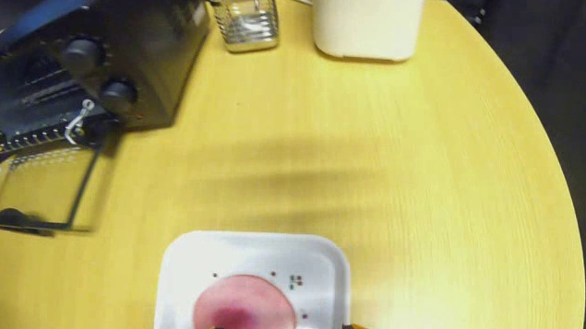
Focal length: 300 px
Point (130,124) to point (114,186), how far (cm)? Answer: About 8.2 centimetres.
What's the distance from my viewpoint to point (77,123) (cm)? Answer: About 27.1 centimetres.
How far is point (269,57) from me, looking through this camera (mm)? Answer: About 372 millimetres.
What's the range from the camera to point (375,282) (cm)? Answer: About 21.5 centimetres.
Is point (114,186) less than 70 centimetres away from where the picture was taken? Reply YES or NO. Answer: YES.
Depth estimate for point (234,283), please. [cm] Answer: About 22.2 centimetres.
